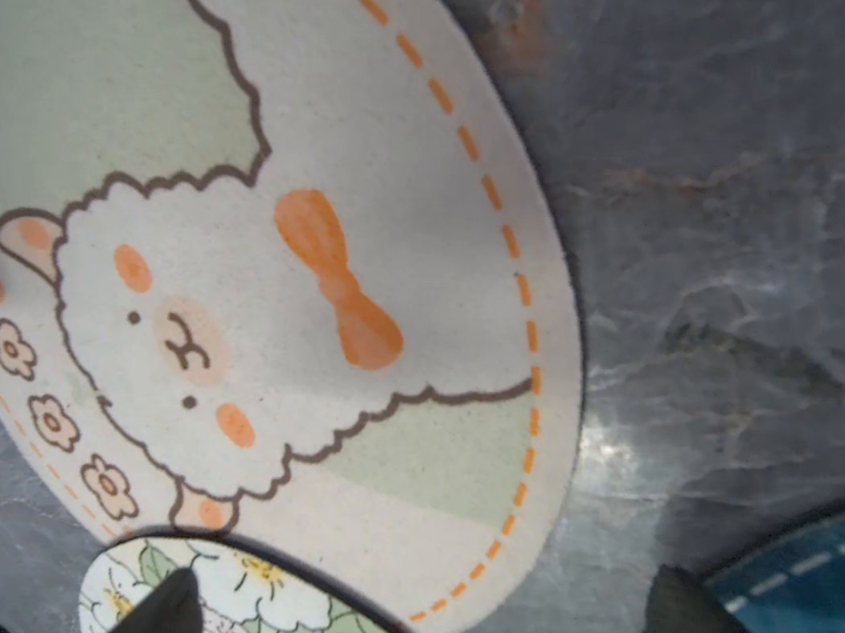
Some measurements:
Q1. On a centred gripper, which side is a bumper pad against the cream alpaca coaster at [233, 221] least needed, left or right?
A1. Right

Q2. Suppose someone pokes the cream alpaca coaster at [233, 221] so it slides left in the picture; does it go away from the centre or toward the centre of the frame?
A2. Away from the centre

